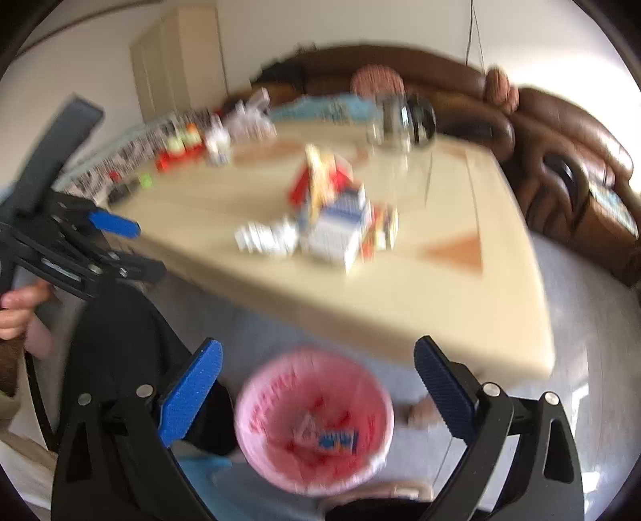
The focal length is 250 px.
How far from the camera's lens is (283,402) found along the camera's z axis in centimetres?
47.9

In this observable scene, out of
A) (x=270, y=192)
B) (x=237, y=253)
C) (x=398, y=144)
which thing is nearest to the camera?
(x=237, y=253)

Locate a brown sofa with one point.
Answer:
(561, 152)

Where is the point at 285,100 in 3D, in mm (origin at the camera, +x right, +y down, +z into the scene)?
(-221, -1206, 1438)

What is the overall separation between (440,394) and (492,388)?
24 mm

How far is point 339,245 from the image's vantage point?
283 mm

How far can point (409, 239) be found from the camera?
0.325 meters

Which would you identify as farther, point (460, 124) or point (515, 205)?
point (460, 124)

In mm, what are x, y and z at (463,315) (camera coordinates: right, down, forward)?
(163, 50, 236)

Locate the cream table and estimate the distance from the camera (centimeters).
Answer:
(461, 305), 24.4 centimeters

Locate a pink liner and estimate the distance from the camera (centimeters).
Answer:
(281, 385), 44.6 centimeters

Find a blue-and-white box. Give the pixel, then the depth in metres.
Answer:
(337,229), 0.294 metres

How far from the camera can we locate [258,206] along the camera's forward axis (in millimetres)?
406

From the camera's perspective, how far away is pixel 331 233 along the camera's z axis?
29.3cm

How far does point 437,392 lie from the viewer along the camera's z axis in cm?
8.5

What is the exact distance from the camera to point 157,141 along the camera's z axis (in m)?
1.420

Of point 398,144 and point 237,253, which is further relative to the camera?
point 398,144

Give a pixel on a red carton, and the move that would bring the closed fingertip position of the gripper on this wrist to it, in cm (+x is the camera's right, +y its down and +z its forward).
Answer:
(342, 179), offset (3.3, -16.1, 19.0)

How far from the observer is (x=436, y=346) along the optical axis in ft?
0.310

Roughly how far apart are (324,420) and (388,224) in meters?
0.506

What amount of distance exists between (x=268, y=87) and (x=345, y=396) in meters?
1.853

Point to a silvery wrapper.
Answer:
(265,239)

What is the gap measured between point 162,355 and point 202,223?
0.228 meters
